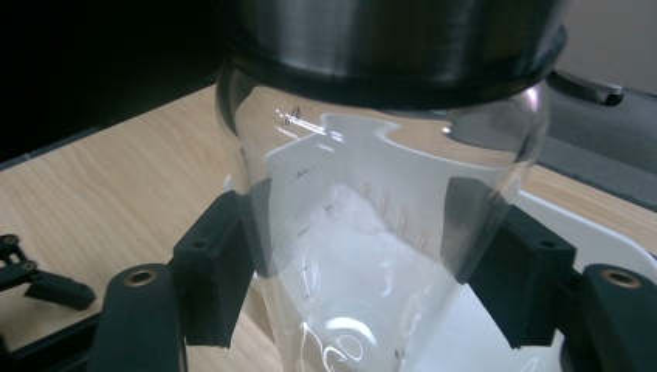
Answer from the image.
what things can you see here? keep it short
clear container with a dark top, white tub, wooden table, black gripper fingers
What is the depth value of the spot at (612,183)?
~1232 mm
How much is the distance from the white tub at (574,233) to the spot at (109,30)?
~687 mm
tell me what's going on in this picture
a black gripper is around a clear, see-through container with a dark top, with a white tub behind it on a wooden table.
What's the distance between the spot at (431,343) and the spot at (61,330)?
~257 mm
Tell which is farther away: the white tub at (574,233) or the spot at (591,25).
the spot at (591,25)
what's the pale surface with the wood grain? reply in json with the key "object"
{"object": "table"}
